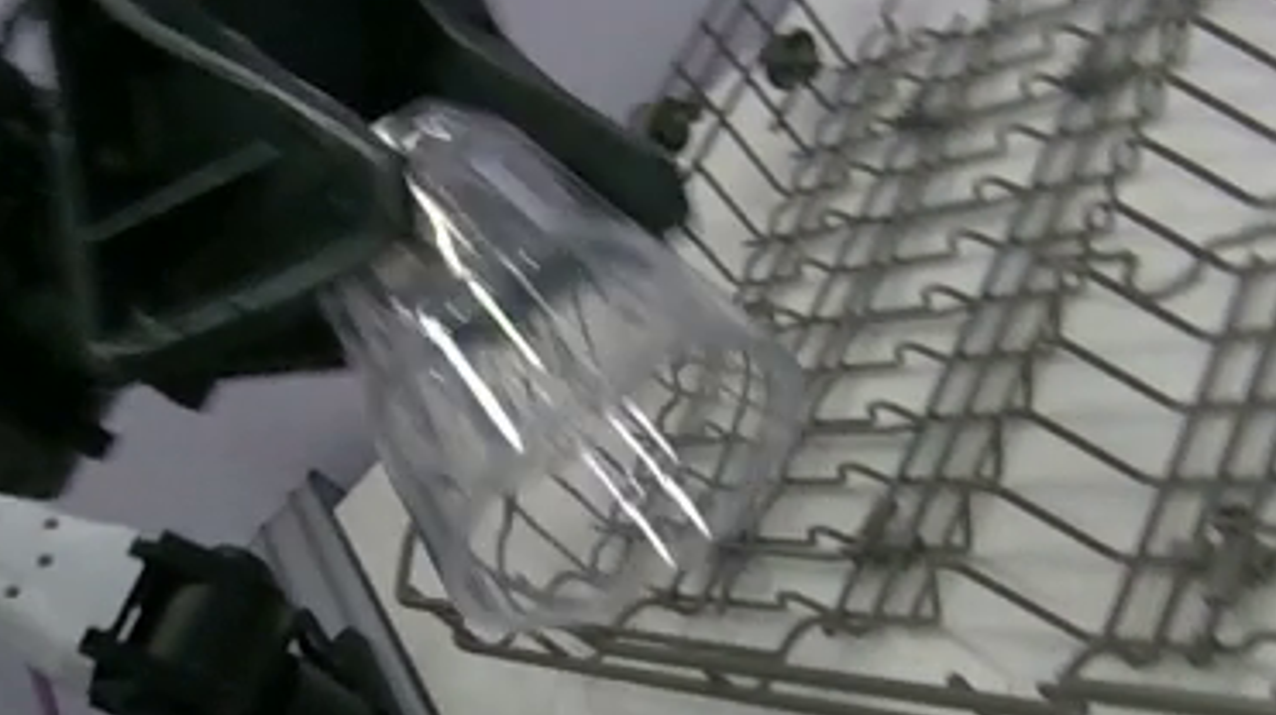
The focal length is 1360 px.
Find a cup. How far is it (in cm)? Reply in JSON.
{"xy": [572, 397], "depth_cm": 19.3}
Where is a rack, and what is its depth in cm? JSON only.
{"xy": [1174, 276], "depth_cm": 45.6}
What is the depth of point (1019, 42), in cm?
59.5
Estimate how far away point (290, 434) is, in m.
0.884
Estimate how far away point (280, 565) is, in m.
0.857
